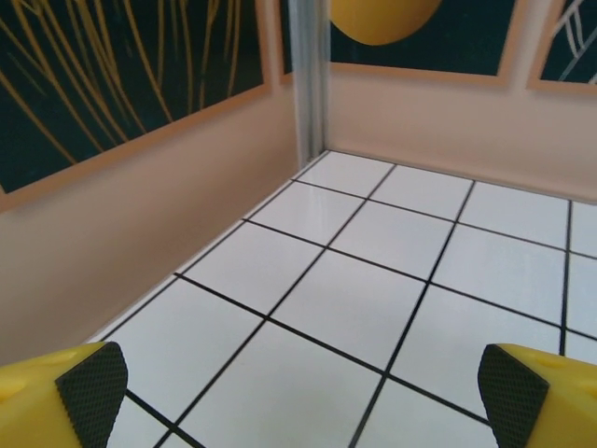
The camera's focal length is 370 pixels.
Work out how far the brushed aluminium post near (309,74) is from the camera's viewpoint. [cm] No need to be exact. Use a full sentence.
The brushed aluminium post near (309,74) is at a depth of 52cm.
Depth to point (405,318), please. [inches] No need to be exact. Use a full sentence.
The z-distance from the camera to point (405,318) is 11in.
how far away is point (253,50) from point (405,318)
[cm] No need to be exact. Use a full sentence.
The real-world distance between point (405,318) and point (253,50) is approximately 34cm.
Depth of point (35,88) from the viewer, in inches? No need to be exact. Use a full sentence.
Measured from the camera, point (35,88) is 10in away.
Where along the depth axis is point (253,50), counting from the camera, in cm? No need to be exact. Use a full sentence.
Point (253,50) has a depth from the camera of 43cm.
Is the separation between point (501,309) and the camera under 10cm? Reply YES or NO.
NO
